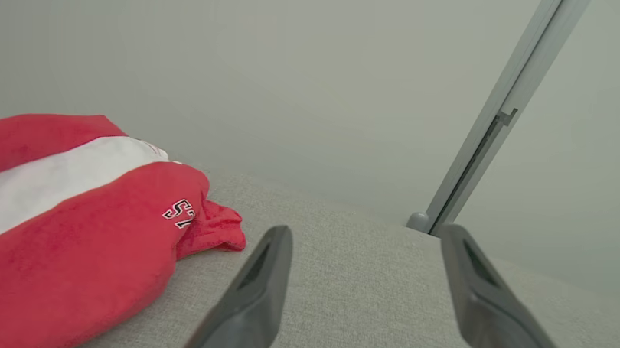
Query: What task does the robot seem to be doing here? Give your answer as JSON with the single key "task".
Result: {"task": "handling a garment"}
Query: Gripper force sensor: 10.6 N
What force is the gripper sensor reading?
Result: It reads 10.6 N.
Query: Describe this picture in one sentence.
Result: A red and white piece of clothing lies on a grey fabric-like surface in front of a plain pale wall or panel, with two dark gripper fingers reaching in from the bottom.
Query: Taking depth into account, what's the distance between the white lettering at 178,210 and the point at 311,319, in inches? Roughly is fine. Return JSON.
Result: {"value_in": 5}
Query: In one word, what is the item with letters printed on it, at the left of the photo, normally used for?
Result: Wearing
